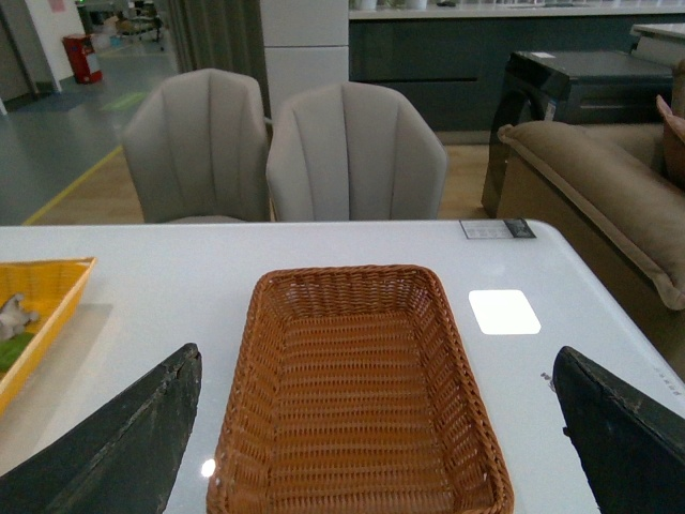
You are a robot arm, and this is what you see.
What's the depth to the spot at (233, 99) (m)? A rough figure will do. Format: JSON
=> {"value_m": 1.30}
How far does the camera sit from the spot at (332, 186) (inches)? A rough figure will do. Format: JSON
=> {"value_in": 46}
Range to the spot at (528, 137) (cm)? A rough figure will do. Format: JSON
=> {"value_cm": 149}
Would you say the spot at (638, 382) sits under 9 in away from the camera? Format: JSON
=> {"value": false}
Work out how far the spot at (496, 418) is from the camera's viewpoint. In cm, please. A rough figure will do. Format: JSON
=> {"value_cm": 47}
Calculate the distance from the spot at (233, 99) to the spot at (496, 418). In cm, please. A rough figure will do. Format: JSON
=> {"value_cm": 118}
